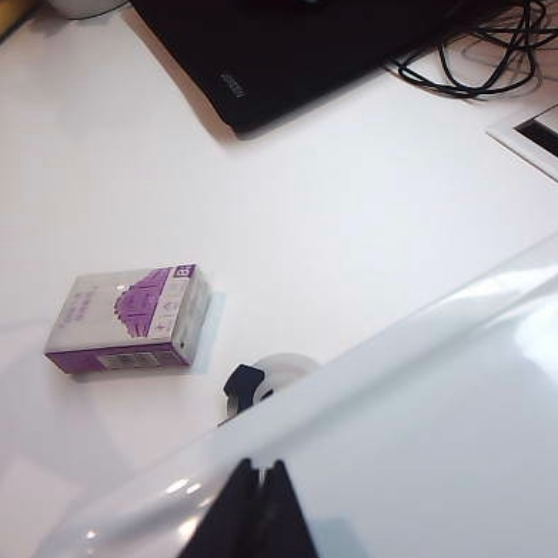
Tell me if the white-and-purple box would slide into a 0.095 meters opening without touching the sides. Answer yes or no.
yes
Give me the depth of the white-and-purple box. Report lengths in m. Tell me briefly.
About 0.346 meters.
what length is the white-and-purple box
Report lengths in m. Answer in a sentence.
It measures roughly 0.080 meters.
